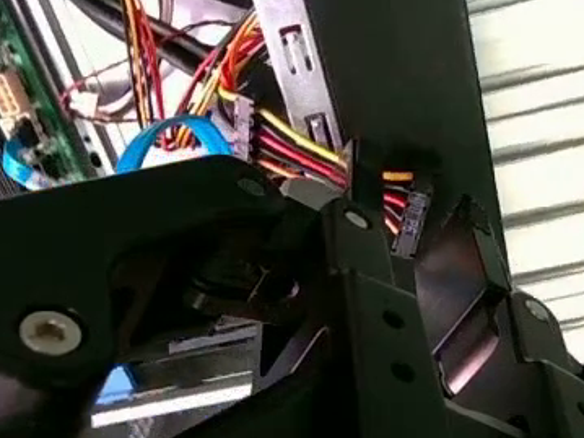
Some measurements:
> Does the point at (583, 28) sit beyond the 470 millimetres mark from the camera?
no
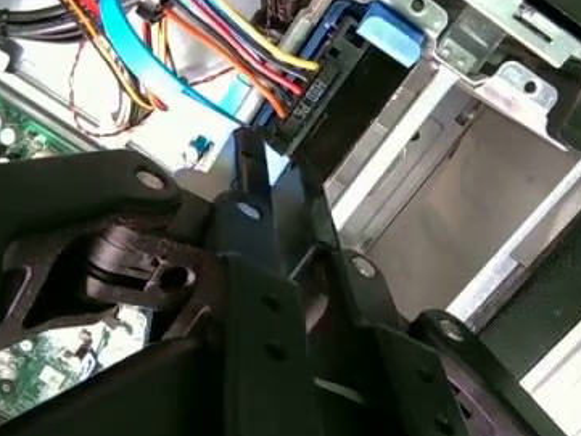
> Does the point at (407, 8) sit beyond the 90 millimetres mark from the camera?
yes
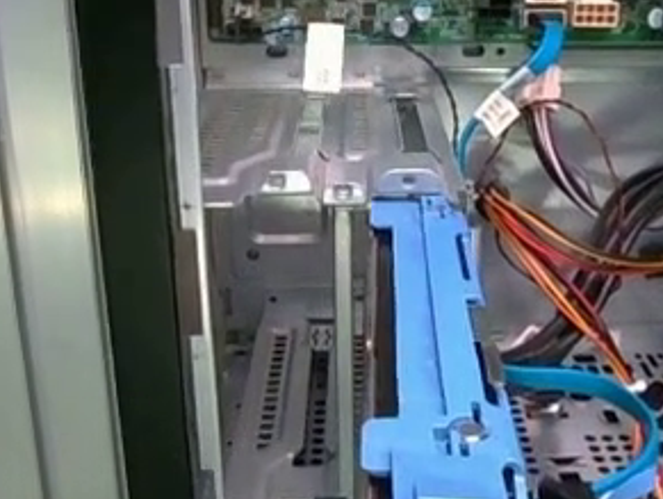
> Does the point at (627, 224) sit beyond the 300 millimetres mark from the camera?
yes
